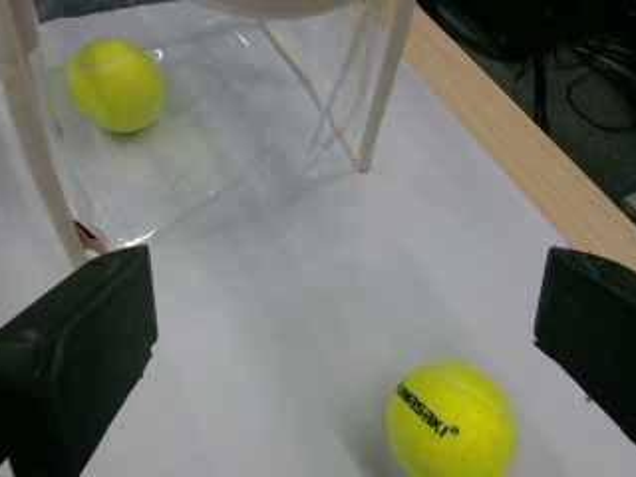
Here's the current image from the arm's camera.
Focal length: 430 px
<question>Which one is closer to the lens, the spot at (x=261, y=354) or the spot at (x=187, y=175), in this image?</question>
<answer>spot at (x=261, y=354)</answer>
<question>I need to know: is the spot at (x=607, y=287) nearer the camera than the spot at (x=485, y=456) is?</question>
<answer>Yes</answer>
<question>From the camera, how far is the spot at (x=86, y=62), in millimetres? Just the number.</question>
<answer>297</answer>
<question>Do you think the spot at (x=513, y=410) or the spot at (x=404, y=394) is closer to the camera?</question>
<answer>spot at (x=404, y=394)</answer>
<question>Estimate the real-world distance between the spot at (x=485, y=456) and the spot at (x=86, y=62). Use millimetres. Just the number.</question>
<answer>344</answer>
<question>Judging from the image, how far is the spot at (x=404, y=394) from the spot at (x=607, y=287), in millimetres? Just the number.</question>
<answer>167</answer>
